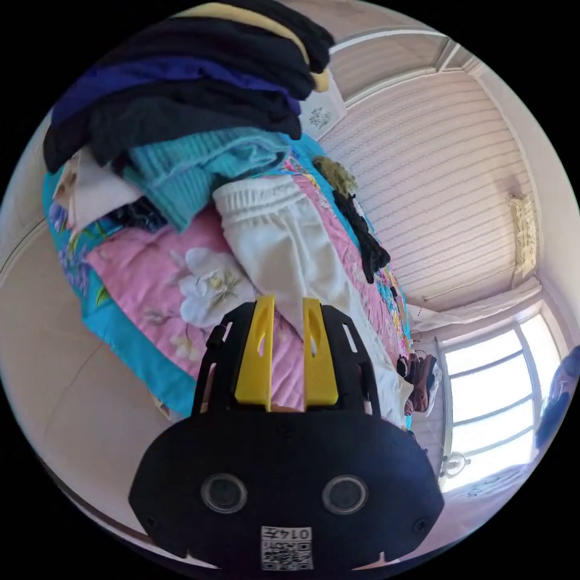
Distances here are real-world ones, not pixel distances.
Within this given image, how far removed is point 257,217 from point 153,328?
0.815 ft

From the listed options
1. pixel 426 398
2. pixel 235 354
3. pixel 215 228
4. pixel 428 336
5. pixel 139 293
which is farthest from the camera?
pixel 428 336

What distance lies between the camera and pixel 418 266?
183.5cm

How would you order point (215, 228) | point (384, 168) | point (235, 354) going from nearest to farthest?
1. point (235, 354)
2. point (215, 228)
3. point (384, 168)

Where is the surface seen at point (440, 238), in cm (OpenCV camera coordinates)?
(175.5, -68.2, 150.1)

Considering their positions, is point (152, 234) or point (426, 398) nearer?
point (152, 234)

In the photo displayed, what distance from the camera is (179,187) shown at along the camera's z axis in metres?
0.160

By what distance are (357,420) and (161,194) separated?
9.84 inches

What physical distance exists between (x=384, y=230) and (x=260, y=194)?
2.042m

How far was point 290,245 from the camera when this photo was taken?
0.306 meters

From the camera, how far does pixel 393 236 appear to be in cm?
180.3

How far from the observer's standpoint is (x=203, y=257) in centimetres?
25.5

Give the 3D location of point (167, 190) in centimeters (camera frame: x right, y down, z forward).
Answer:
(-14.6, -12.3, 14.4)

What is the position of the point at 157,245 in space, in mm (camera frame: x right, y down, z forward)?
(-204, -76, 203)

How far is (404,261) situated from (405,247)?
201 millimetres

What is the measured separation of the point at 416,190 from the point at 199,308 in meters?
2.237

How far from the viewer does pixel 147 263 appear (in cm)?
18.9

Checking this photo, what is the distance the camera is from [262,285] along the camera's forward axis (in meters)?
0.304

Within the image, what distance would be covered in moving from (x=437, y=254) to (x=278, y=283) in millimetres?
2298

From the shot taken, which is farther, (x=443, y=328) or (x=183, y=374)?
(x=443, y=328)

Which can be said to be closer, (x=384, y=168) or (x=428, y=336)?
(x=384, y=168)

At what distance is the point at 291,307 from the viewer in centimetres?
30.9

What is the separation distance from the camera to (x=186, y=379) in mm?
221
